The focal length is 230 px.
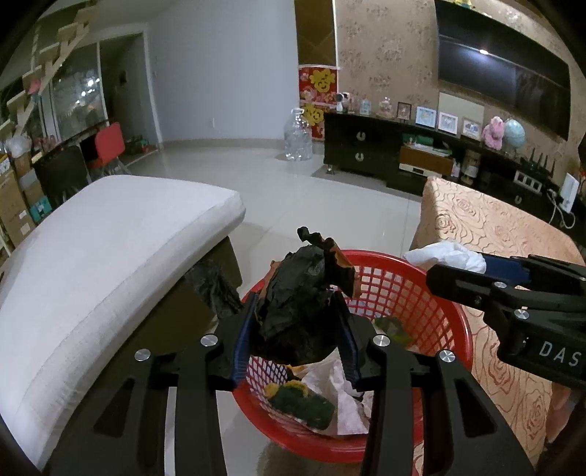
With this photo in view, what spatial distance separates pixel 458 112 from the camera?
3.609 ft

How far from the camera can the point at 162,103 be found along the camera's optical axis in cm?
236.9

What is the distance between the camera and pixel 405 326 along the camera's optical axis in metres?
0.225

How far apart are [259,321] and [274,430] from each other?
0.079 m

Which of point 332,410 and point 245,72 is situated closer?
point 332,410

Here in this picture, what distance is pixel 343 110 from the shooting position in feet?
4.201

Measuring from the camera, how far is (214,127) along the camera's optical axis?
2282 mm

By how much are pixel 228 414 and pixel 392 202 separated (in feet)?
4.183

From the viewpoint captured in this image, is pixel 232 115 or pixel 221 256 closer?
pixel 221 256

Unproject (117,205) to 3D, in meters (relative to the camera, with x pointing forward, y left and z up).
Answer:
(0.441, 0.444, 0.097)

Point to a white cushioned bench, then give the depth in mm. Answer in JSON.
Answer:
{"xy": [110, 249], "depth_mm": 316}

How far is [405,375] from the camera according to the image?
0.186ft

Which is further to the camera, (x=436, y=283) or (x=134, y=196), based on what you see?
(x=134, y=196)

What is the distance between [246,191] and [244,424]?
126.5 cm

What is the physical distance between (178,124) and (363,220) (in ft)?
9.200

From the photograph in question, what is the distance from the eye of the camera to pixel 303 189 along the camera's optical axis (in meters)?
1.358

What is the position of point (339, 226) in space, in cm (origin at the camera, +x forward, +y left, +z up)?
(106.7, -21.9, 8.4)

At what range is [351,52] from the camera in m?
1.223

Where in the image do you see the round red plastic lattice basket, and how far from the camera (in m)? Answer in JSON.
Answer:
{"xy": [421, 293], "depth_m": 0.205}
